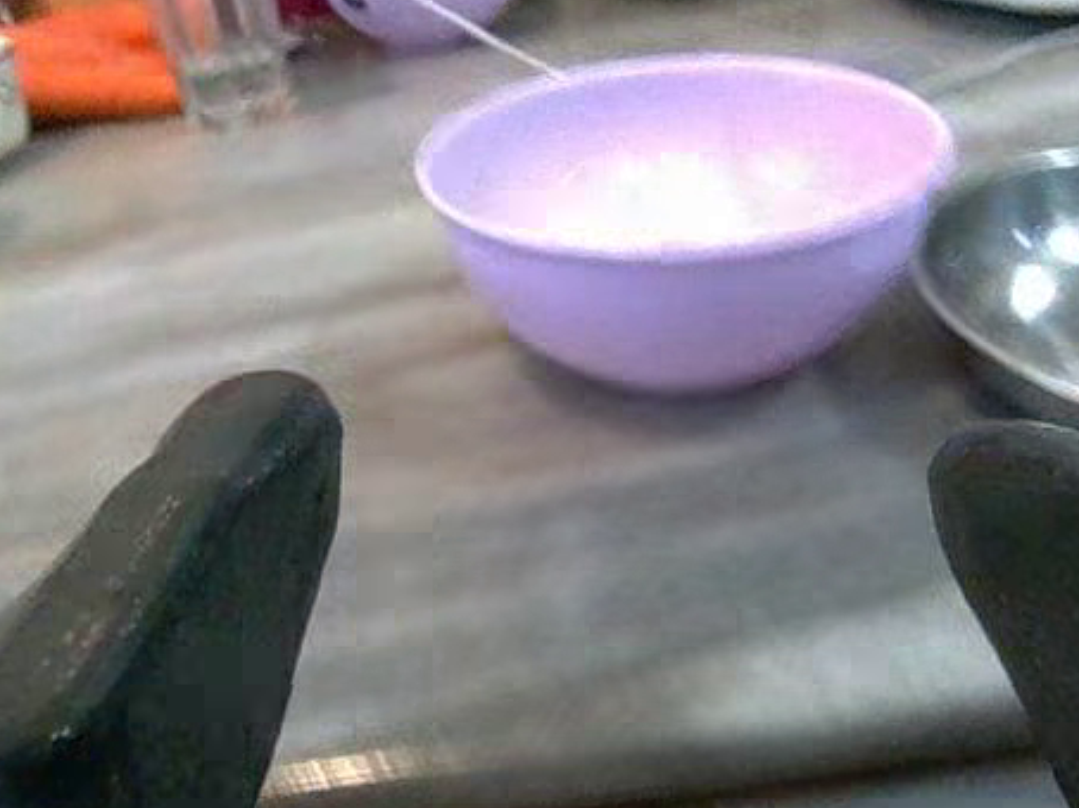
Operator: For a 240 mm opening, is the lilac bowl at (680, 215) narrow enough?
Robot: Yes
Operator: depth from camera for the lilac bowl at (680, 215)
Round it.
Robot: I'd estimate 12 in.
